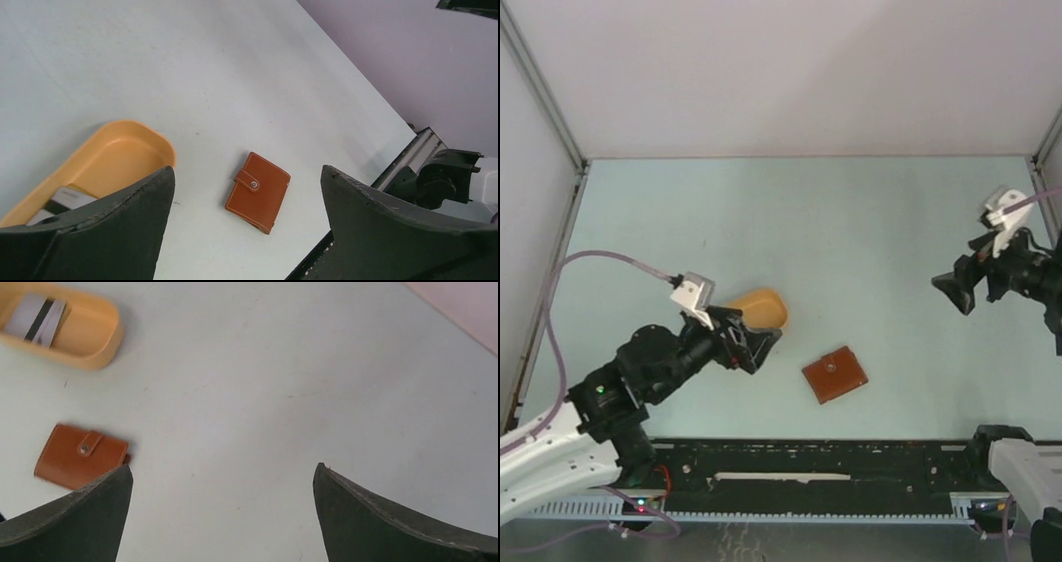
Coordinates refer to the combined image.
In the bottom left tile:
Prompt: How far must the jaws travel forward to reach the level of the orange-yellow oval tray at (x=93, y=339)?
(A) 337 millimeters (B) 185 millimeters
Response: A

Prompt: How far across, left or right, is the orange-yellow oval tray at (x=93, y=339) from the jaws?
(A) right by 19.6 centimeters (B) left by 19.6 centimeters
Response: B

